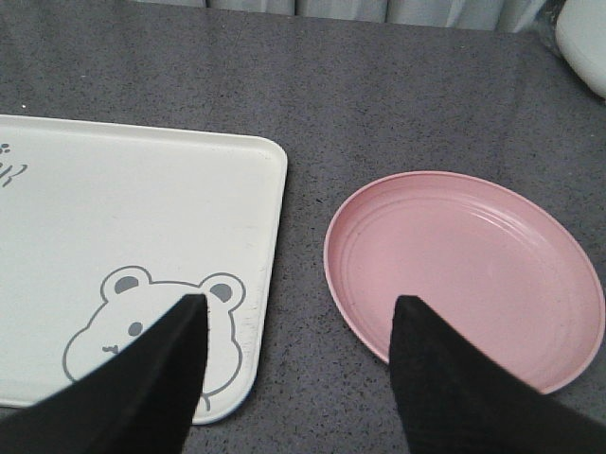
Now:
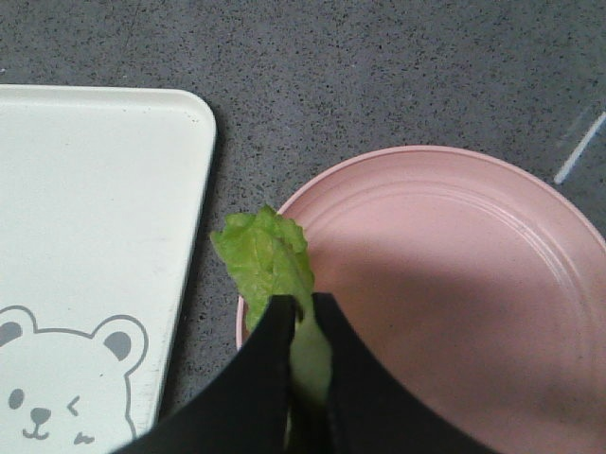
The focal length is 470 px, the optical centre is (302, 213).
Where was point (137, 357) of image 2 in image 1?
[238, 300]
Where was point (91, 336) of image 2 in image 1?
[198, 286]
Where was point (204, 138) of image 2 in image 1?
[277, 168]
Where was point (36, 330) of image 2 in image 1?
[151, 282]
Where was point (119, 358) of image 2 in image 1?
[223, 301]
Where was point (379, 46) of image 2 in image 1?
[391, 127]
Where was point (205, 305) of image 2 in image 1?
[286, 270]
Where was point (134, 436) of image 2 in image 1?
[240, 353]
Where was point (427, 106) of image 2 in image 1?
[429, 161]
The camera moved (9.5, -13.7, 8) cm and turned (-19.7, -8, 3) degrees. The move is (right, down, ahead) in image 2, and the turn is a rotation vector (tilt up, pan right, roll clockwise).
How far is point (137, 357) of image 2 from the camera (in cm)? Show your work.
Same point in image 1: (238, 300)
Lens distortion: small
Without the rotation = (238, 300) rotated by (19.7, 8, -3) degrees = (305, 138)
Shift in y = 138 - 357 = -219 px
Pixels from centre = 138 - 213 = -75 px
Depth = (focal length * move down - pixels from centre * move ahead) / shift = (470 * (-13.7) - (-75) * 8) / (-219) = (-6439 - (-600)) / (-219) = -5839 / (-219) = 26.7 cm
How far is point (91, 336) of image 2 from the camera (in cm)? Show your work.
Same point in image 1: (198, 286)
Lens distortion: small
Without the rotation = (198, 286) rotated by (19.7, 8, -3) degrees = (265, 126)
Shift in y = 126 - 336 = -210 px
Pixels from centre = 126 - 213 = -87 px
Depth = (focal length * move down - pixels from centre * move ahead) / shift = (470 * (-13.7) - (-87) * 8) / (-210) = (-6439 - (-696)) / (-210) = -5743 / (-210) = 27.3 cm
